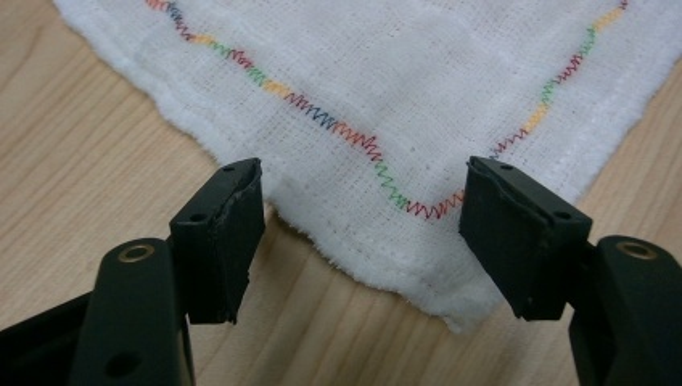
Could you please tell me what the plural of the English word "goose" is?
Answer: Geese
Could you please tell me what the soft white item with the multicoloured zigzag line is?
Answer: It is a white cloth with colourful zigzag stitching near its edge.
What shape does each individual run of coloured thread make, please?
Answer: A zigzag
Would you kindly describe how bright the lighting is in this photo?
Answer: The scene is lit well enough to see clearly, with soft, fairly even light.
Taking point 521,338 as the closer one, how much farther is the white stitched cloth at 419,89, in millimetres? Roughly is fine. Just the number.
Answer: 25
